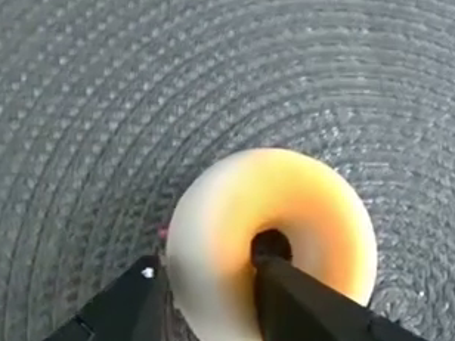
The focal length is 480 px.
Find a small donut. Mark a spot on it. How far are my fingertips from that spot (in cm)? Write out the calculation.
Where the fingertips would meet: at (220, 281), depth ≈ 10.9 cm
Small donut: at (266, 189), depth ≈ 10.5 cm
Forward = object depth - fingertip depth = 10.5 - 10.9 = -0.4 cm
Right of the fingertips ≈ 1.0 cm
Down from the fingertips ≈ -2.1 cm
Total distance = √(forward² + right² + down²) = √((-0.4)² + 1.0² + (-2.1)²) = 2.4 cm
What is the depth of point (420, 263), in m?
0.125
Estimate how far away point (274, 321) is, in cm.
9.4
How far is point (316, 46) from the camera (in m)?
0.134
